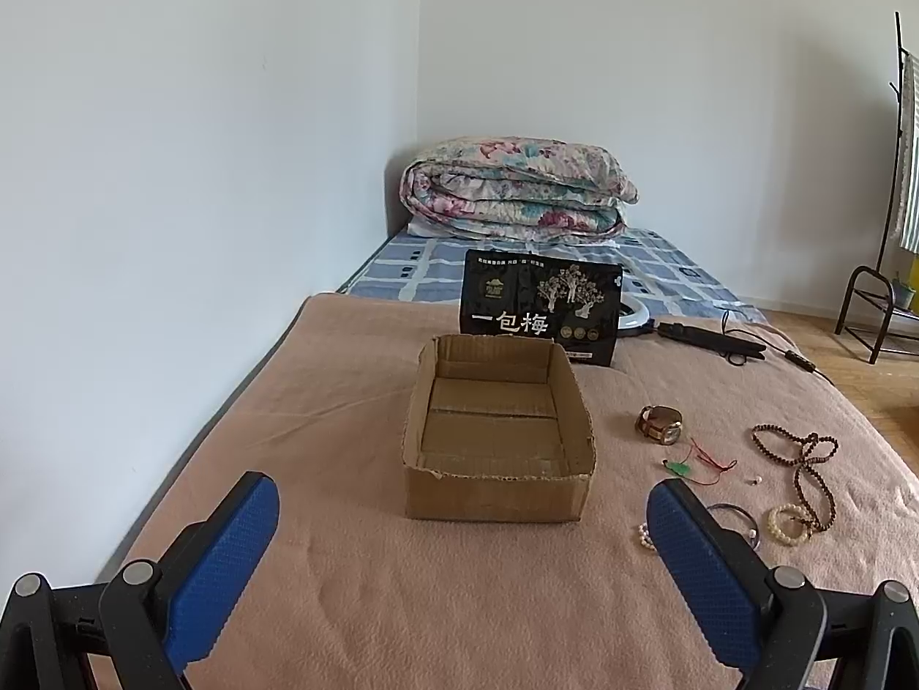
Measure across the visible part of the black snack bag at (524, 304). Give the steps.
Physical size ≈ 23.6 cm
Endpoints: (461, 297), (619, 316)
Apparent size = √((619 − 461)² + (316 − 297)²) = 159 px
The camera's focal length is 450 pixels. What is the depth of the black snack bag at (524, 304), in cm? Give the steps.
Depth = focal length × physical size / apparent size = 450 × 23.6 / 159 = 66.8 cm
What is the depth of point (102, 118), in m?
0.26
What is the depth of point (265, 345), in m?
0.66
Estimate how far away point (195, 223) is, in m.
0.44
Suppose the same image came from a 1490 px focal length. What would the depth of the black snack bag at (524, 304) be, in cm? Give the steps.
Depth = focal length × physical size / apparent size = 1490 × 23.6 / 159 = 221.2 cm
